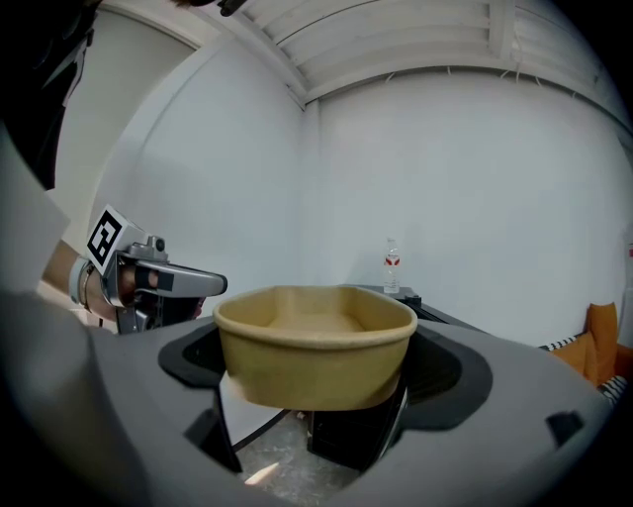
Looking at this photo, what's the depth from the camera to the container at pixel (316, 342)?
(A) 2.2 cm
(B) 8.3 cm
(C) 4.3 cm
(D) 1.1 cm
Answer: C
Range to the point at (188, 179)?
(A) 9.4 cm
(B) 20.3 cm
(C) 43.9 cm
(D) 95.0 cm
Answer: C
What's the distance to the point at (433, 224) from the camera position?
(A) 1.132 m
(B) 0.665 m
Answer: B
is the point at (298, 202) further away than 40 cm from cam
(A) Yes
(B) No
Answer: A
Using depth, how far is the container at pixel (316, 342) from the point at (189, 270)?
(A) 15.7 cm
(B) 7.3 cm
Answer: A
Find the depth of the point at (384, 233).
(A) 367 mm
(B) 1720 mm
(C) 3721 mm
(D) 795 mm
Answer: D
